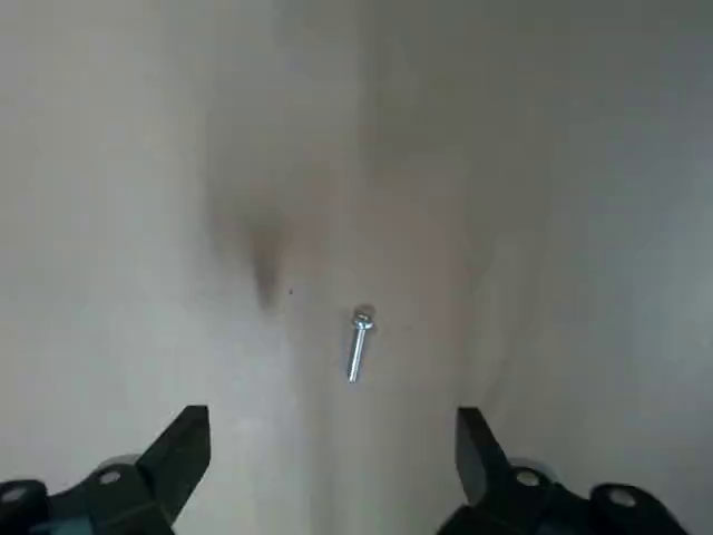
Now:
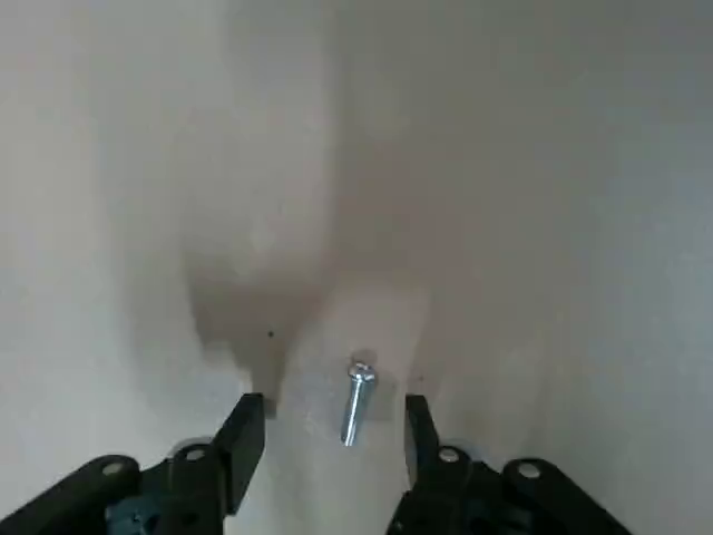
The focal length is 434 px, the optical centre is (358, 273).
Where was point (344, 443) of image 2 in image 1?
[349, 378]
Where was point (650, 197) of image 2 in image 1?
[589, 183]
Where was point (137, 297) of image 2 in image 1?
[185, 262]
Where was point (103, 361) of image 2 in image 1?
[157, 314]
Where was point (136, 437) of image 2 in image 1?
[183, 375]
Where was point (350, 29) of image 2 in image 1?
[355, 52]
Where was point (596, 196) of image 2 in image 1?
[547, 182]
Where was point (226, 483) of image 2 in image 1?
on the gripper
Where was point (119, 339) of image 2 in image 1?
[171, 296]
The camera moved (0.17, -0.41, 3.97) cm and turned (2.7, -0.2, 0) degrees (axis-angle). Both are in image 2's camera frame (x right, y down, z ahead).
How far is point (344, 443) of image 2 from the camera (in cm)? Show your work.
In image 1: (349, 378)
Lens distortion: small
With the camera's turn undone = (349, 378) rotated by (-2.7, 0.2, 0) degrees = (350, 400)
Shift in y = 400 - 443 = -43 px
Pixels from centre = 400 - 273 = 127 px
Depth = (focal length * move down - pixels from centre * move ahead) / shift = (434 * (-0.41) - 127 * 3.97) / (-43) = (-177.94 - 504.19) / (-43) = -682.13 / (-43) = 15.9 cm
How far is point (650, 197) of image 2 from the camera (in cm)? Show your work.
In image 1: (589, 183)
Lens distortion: small
With the camera's turn undone = (589, 183) rotated by (-2.7, 0.2, 0) degrees = (589, 204)
Shift in x = 589 - 650 = -61 px
Pixels from centre = 589 - 358 = 231 px
Depth = (focal length * move right - pixels from centre * move ahead) / shift = (434 * 0.17 - 231 * 3.97) / (-61) = (73.78 - 917.07) / (-61) = -843.29 / (-61) = 13.8 cm
